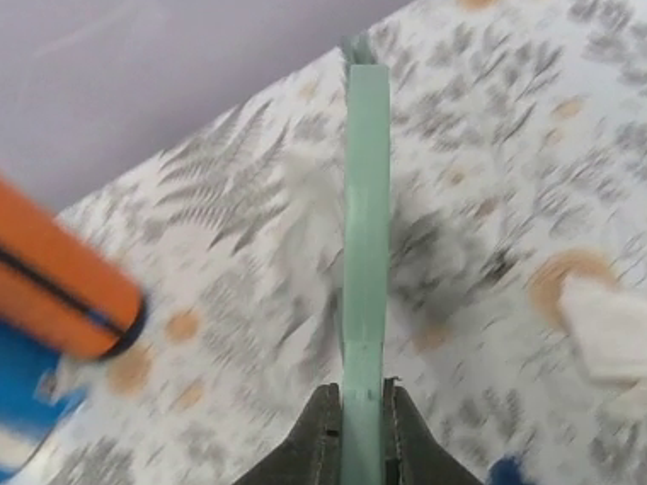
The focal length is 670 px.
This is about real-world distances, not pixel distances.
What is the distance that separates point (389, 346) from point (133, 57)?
0.266m

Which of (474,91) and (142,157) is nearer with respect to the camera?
(474,91)

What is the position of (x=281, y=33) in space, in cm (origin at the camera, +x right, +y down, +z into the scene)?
(-2.7, -14.1, 47.4)

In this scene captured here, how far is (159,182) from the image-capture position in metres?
0.462

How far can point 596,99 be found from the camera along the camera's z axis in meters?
0.342

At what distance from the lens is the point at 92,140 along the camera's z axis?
48.3cm

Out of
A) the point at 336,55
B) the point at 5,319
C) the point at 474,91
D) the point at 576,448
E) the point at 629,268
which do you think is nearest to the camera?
the point at 576,448

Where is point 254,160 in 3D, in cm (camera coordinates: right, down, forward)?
(-4.2, -5.0, 43.1)

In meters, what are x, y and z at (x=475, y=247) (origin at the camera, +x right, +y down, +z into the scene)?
(0.074, 0.003, 0.324)

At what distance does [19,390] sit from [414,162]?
9.61 inches

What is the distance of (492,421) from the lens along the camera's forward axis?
0.890 feet

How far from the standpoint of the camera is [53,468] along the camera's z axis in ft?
1.189

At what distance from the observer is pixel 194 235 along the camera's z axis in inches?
16.39

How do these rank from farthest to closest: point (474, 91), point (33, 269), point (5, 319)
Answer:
1. point (474, 91)
2. point (5, 319)
3. point (33, 269)

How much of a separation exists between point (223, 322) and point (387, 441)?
271 mm

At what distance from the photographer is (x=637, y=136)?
0.319 m

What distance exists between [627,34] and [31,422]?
382 millimetres

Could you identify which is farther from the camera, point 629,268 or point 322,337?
point 322,337

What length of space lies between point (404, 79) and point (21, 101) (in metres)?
0.244

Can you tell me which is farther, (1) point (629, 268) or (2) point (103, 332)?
(2) point (103, 332)

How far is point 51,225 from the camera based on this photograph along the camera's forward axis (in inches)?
13.58

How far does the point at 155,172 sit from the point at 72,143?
0.063 m

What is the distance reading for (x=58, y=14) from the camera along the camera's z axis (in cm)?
42.3
